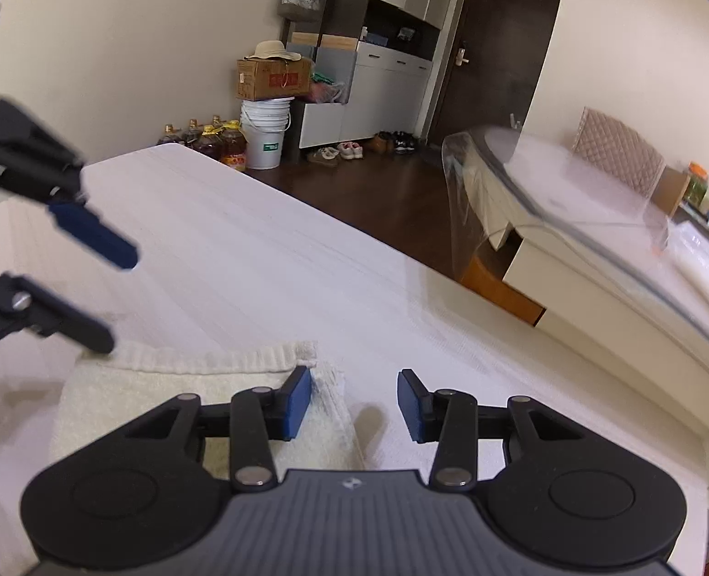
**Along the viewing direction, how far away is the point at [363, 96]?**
around 2.20 m

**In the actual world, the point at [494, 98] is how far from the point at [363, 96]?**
around 1.31 m

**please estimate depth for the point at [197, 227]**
around 0.27 m

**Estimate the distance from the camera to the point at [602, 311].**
around 0.20 m

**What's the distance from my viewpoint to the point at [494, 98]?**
around 2.57 m

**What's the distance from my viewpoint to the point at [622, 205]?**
around 0.35 m

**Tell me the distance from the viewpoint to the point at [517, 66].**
around 2.30 m

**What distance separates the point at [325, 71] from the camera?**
around 2.02 m

